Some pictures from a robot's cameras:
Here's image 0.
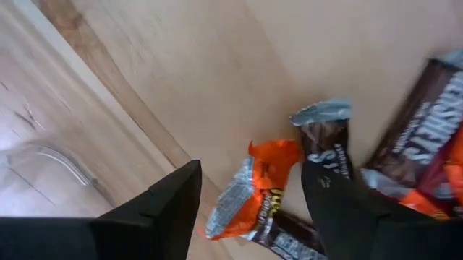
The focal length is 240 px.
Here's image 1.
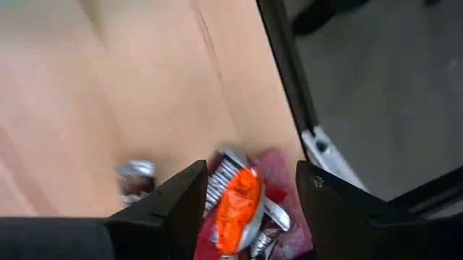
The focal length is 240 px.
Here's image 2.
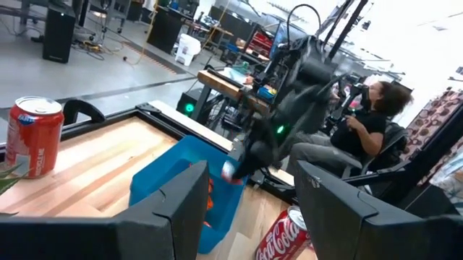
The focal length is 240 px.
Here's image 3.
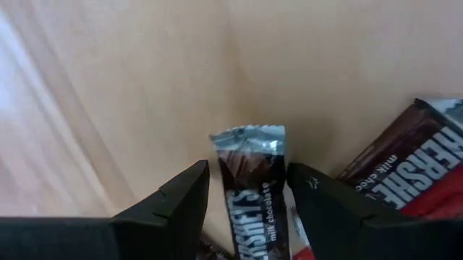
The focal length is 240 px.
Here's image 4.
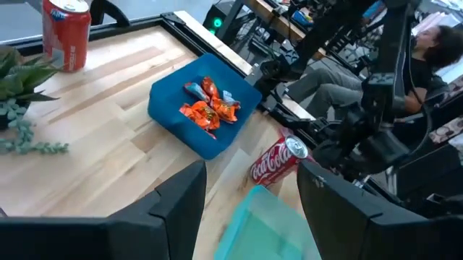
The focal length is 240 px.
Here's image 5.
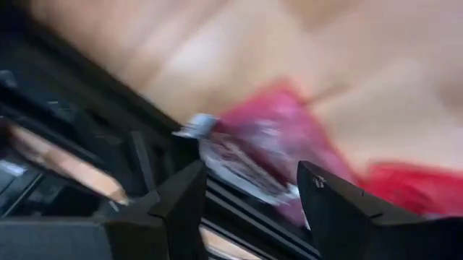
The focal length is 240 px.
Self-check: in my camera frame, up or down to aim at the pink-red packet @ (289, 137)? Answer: up
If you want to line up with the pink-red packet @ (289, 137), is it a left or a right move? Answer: right
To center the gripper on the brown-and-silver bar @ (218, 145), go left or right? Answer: left
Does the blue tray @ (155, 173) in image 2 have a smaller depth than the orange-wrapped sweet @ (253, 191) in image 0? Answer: no
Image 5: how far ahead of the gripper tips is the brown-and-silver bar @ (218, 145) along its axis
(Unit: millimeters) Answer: 23 millimetres
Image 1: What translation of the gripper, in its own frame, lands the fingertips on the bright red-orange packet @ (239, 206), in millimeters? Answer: left by 6 millimetres; down by 61 millimetres; forward by 55 millimetres
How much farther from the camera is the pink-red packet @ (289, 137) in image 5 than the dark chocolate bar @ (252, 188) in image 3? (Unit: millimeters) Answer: 26 millimetres
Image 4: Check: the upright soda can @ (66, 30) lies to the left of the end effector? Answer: yes
